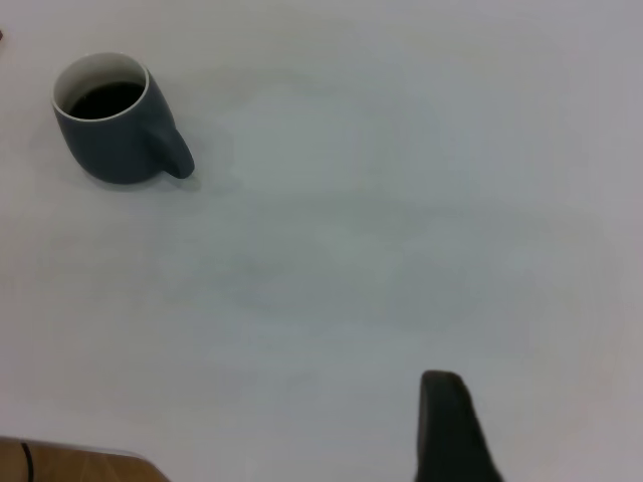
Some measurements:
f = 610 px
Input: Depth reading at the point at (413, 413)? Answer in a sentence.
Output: The range from the camera to the point at (413, 413) is 471 millimeters.
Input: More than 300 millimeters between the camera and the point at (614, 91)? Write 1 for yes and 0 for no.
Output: 1
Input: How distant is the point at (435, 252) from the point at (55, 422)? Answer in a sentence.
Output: The estimated distance from the point at (435, 252) to the point at (55, 422) is 335 millimeters.
